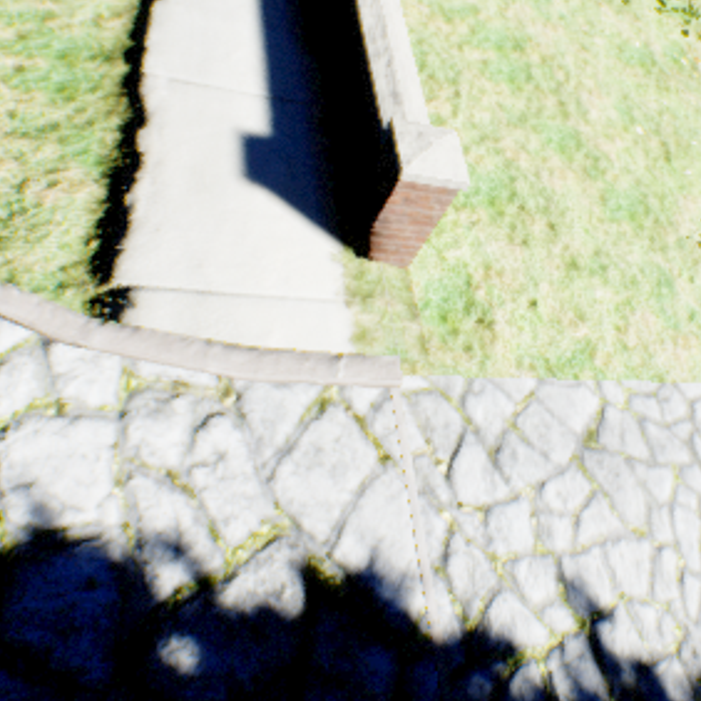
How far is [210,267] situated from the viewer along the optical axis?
4.87 m

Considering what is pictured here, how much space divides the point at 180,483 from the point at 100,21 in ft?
10.8

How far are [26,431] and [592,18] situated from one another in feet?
24.2

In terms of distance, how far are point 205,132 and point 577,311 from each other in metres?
2.93

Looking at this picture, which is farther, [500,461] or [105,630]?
[500,461]

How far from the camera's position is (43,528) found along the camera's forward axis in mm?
3962

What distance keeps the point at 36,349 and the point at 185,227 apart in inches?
42.0

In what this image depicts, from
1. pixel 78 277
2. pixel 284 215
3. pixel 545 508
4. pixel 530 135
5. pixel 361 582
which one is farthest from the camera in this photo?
pixel 530 135

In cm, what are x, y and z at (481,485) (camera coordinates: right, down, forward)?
(80, 78, 481)

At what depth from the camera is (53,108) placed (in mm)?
5095

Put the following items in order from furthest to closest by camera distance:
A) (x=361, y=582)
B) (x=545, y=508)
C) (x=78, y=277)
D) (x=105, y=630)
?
(x=545, y=508), (x=78, y=277), (x=361, y=582), (x=105, y=630)

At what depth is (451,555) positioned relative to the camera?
14.9 feet

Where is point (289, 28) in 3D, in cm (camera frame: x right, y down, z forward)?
(-47, -258, 628)

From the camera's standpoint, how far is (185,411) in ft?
14.5

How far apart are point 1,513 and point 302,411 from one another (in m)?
1.43

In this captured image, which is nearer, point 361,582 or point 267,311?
point 361,582

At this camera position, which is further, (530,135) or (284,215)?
(530,135)

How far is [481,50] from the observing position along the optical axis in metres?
7.27

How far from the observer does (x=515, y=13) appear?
7899 mm

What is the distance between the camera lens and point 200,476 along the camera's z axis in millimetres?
4276

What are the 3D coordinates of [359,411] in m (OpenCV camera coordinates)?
(0.09, 0.32, 4.79)

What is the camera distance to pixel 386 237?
5.12 meters

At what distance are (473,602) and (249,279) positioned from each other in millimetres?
2205
